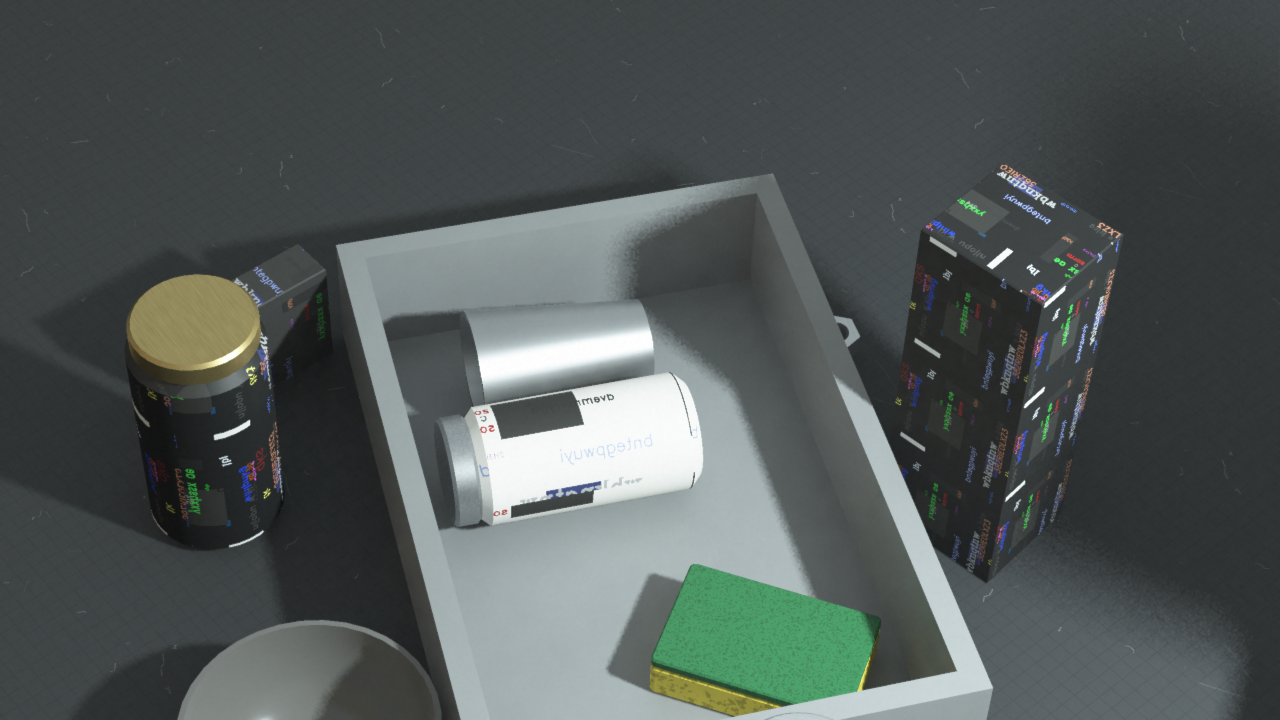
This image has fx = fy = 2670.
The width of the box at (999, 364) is 0.3 feet.
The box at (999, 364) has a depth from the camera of 4.4 feet.
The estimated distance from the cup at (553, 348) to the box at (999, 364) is 0.9 feet.
